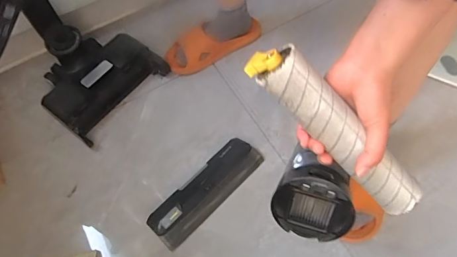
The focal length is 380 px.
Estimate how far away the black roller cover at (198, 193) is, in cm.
76.7
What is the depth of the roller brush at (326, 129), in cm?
40.4
